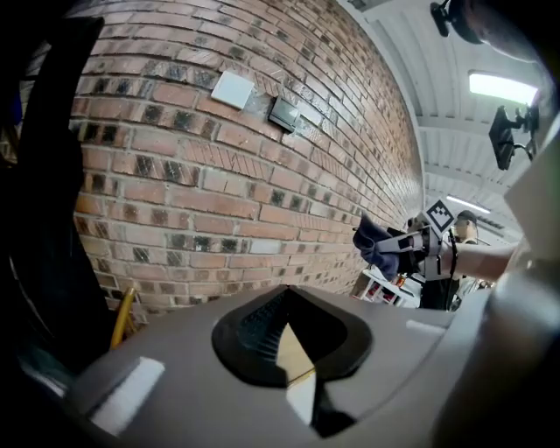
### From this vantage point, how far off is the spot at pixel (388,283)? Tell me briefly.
The spot at pixel (388,283) sits 92.4 centimetres from the camera.

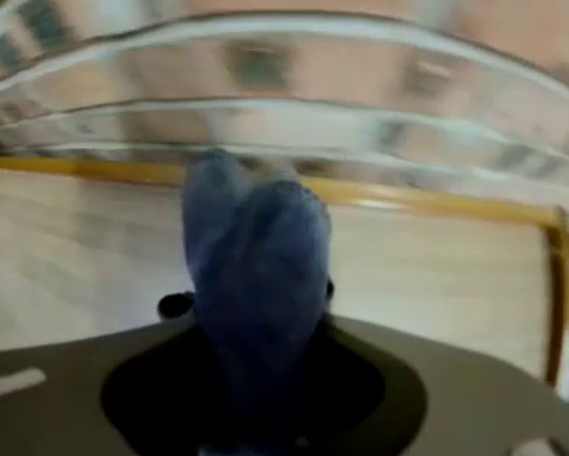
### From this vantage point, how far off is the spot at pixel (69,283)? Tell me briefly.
The spot at pixel (69,283) sits 10.2 centimetres from the camera.

